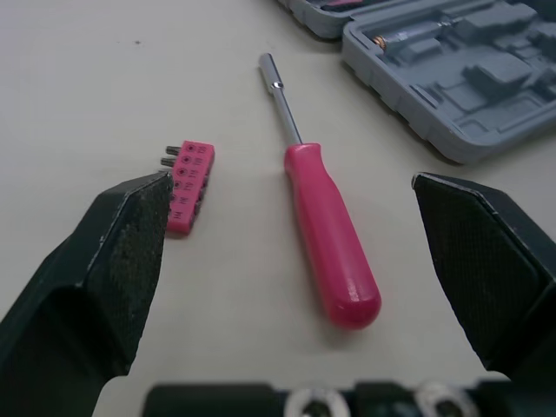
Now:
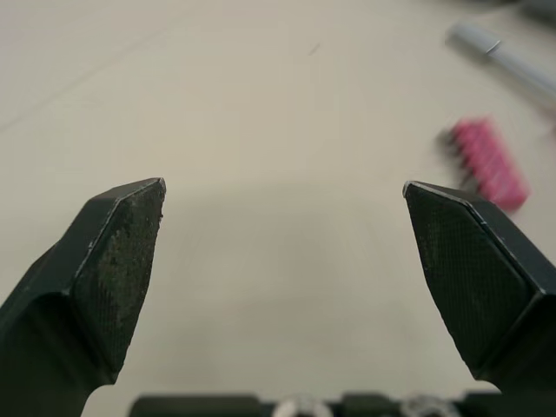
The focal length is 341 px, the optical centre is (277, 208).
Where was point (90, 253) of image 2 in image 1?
on the gripper
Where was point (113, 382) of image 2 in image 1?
on the gripper
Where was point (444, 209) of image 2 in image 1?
on the gripper
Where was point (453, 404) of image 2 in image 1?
on the gripper
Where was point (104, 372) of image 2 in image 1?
on the gripper
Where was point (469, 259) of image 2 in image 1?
on the gripper
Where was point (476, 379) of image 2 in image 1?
on the gripper
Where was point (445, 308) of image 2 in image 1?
on the gripper
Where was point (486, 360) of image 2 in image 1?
on the gripper
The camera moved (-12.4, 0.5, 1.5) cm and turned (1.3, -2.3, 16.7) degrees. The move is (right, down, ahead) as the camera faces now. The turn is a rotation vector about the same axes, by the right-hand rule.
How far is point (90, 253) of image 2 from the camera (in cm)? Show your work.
In image 1: it moves with the camera, so can't triangulate
Depth ≈ 5.9 cm
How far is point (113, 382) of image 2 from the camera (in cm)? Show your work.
In image 1: it moves with the camera, so can't triangulate
Depth ≈ 6.8 cm
